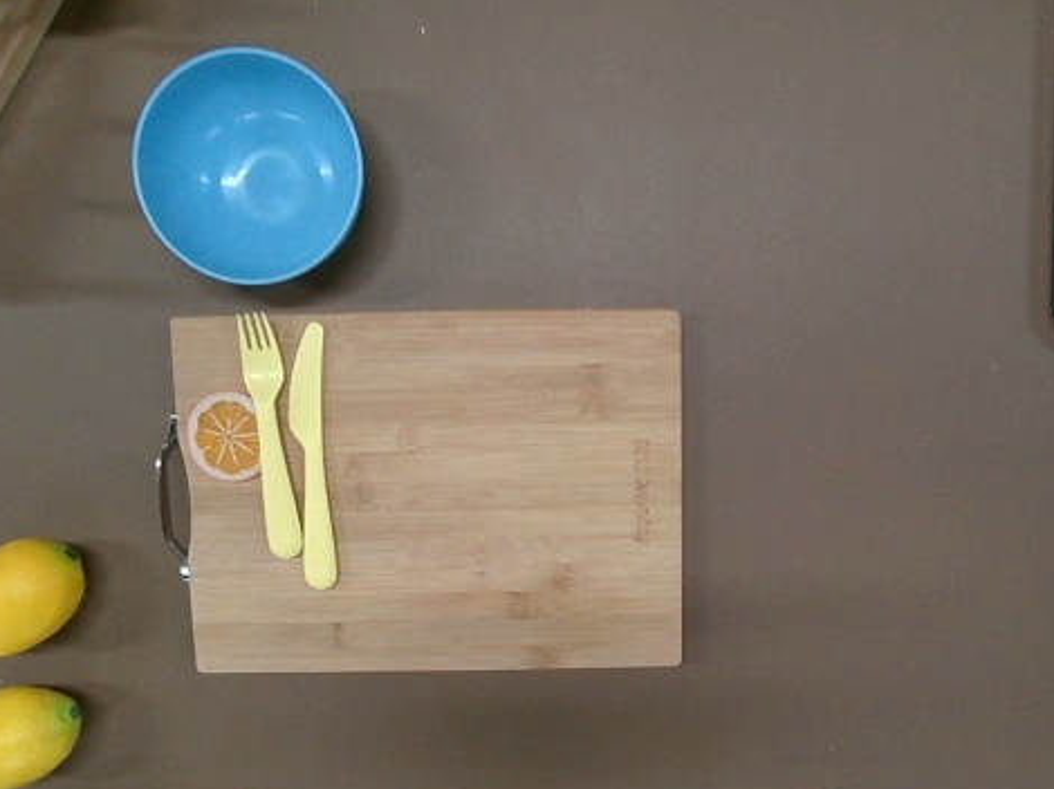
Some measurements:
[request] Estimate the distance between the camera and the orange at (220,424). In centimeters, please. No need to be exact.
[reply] 56 cm
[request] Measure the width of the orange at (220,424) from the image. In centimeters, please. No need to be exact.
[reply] 4 cm
